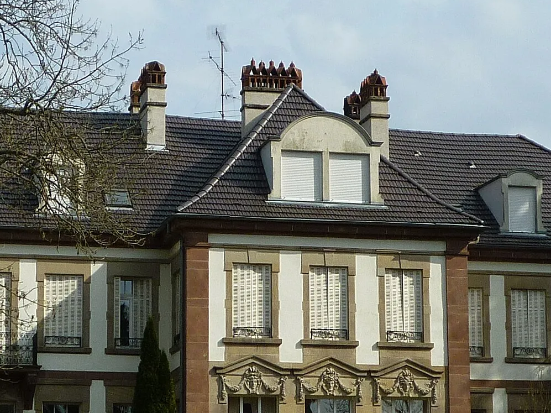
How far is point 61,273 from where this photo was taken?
1362 inches

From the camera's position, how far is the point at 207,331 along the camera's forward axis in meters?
32.9

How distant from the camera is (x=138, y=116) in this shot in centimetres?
3856

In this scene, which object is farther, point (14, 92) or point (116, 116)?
point (116, 116)

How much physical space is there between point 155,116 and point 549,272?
411 inches

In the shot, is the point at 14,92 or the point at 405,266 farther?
the point at 405,266

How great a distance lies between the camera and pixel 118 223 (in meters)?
14.2

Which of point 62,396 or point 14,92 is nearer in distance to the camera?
point 14,92

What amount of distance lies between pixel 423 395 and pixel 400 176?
5.29 metres

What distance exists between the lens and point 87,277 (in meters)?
34.9

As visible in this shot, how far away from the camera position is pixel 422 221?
3419 centimetres

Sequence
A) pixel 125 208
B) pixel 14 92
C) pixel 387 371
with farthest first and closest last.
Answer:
pixel 387 371 → pixel 125 208 → pixel 14 92

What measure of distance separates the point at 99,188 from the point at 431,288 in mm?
21425

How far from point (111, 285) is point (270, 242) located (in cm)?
402

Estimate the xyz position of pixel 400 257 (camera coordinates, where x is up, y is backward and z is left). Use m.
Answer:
(-1.17, -34.28, -2.84)

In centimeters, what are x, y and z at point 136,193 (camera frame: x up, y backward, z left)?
(14, -1567, 144)

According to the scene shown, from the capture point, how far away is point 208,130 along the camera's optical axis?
3804cm

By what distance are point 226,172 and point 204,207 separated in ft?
4.26

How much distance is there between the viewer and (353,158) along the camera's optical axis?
34657mm

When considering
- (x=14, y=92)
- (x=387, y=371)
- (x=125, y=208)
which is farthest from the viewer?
(x=387, y=371)

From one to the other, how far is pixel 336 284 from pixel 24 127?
2085 cm

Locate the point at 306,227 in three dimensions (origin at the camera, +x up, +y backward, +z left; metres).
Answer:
(-0.47, -33.63, -0.69)

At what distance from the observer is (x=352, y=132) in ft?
114
